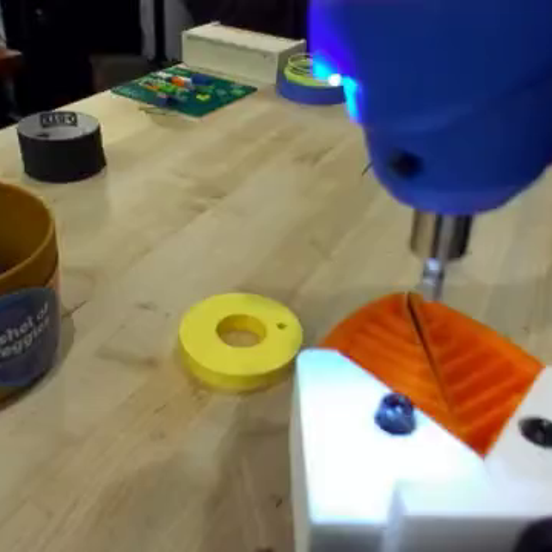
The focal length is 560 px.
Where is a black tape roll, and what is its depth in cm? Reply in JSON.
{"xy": [63, 146], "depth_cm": 57.0}
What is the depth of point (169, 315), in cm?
43.2
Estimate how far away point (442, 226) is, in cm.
10.0
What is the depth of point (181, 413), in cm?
35.5
